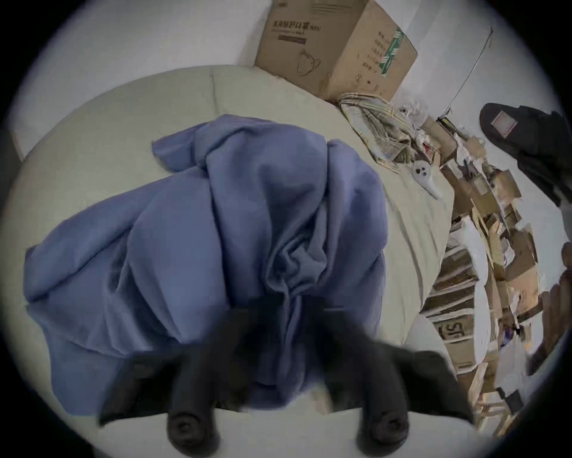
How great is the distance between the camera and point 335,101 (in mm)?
509

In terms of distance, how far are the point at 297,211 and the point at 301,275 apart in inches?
1.79

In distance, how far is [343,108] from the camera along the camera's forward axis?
44.0cm

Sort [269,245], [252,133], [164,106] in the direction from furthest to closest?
1. [164,106]
2. [252,133]
3. [269,245]

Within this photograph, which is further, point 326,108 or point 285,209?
point 326,108

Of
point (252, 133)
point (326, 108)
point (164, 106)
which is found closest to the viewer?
point (252, 133)

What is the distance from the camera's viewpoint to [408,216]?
25.1 cm

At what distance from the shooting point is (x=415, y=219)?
0.25 metres

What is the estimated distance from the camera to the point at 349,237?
0.13 meters

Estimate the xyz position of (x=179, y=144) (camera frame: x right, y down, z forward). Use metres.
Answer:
(-0.131, -0.105, 0.163)

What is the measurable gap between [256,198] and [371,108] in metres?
0.54

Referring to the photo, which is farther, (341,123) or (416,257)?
(341,123)

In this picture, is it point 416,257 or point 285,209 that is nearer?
point 285,209

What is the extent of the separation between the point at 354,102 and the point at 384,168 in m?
0.31

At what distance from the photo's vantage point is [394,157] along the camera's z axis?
336 millimetres

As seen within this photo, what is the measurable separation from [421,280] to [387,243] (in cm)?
8.3

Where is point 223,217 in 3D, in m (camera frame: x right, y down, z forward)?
(-0.043, -0.009, 0.112)

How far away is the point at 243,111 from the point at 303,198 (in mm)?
264

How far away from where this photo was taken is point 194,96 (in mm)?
271

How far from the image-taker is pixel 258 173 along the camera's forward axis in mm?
124

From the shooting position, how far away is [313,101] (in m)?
0.43

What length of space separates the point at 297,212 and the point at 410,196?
0.32 metres

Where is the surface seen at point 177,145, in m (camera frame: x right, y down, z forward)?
(-0.133, -0.103, 0.162)
